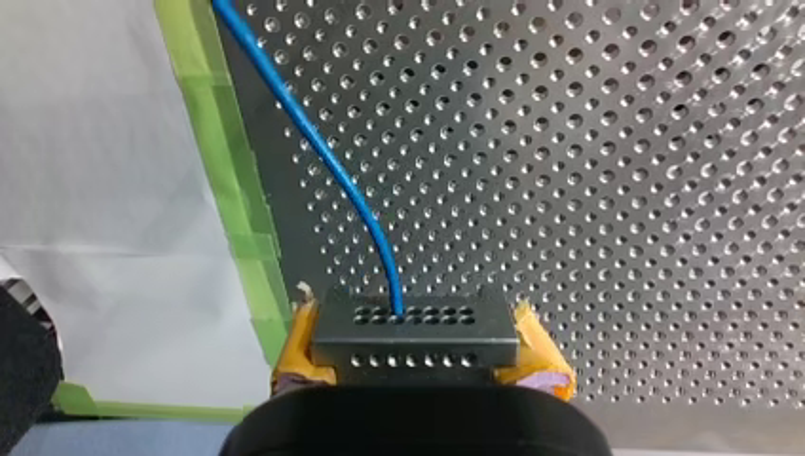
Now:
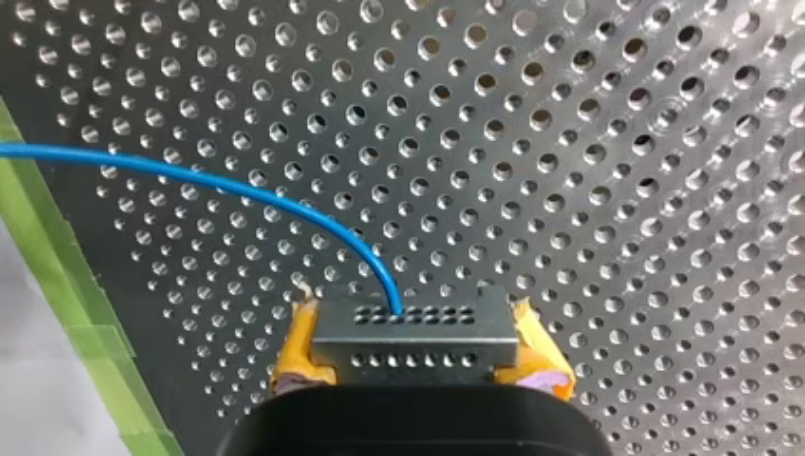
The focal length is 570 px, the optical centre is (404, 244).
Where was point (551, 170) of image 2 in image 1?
[641, 152]
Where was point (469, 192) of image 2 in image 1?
[577, 162]
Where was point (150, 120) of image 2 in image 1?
[342, 84]
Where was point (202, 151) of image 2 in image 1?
[377, 111]
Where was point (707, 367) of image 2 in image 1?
[721, 300]
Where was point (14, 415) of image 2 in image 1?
[157, 298]
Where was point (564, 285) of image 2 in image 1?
[632, 234]
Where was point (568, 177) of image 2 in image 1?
[652, 158]
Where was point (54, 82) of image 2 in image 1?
[271, 47]
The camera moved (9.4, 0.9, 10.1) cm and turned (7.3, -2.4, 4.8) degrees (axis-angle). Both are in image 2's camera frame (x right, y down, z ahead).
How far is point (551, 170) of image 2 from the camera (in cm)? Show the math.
Match in image 1: (641, 152)
Lens distortion: small
With the camera's turn undone = (641, 152) rotated by (-7.3, 2.4, -4.8) degrees = (660, 204)
Shift in x = 660 - 551 = 109 px
Pixels from centre = 660 - 404 = 256 px
Depth = (focal length × move right - pixels from centre × move ahead) / shift = (570 × 9.4 - 256 × 10.1) / 109 = (5358 - 2585.6) / 109 = 2772.4 / 109 = 25.4 cm
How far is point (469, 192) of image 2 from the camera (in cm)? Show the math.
Match in image 1: (577, 162)
Lens distortion: small
With the camera's turn undone = (577, 162) rotated by (-7.3, 2.4, -4.8) degrees = (597, 219)
Shift in x = 597 - 469 = 128 px
Pixels from centre = 597 - 404 = 193 px
Depth = (focal length × move right - pixels from centre × move ahead) / shift = (570 × 9.4 - 193 × 10.1) / 128 = (5358 - 1949.3) / 128 = 3408.7 / 128 = 26.6 cm
